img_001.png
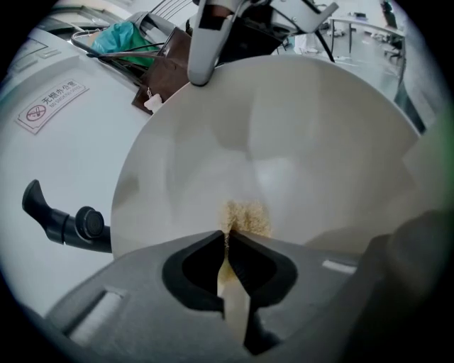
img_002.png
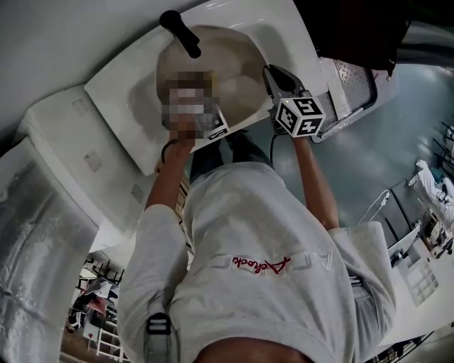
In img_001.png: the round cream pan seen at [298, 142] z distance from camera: 11.3 centimetres.
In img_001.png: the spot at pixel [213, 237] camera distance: 7.1 centimetres.
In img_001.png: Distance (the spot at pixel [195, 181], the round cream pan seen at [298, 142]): 15.0 centimetres.
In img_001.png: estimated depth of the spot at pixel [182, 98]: 11.6 centimetres.
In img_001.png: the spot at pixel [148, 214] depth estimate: 12.8 centimetres.
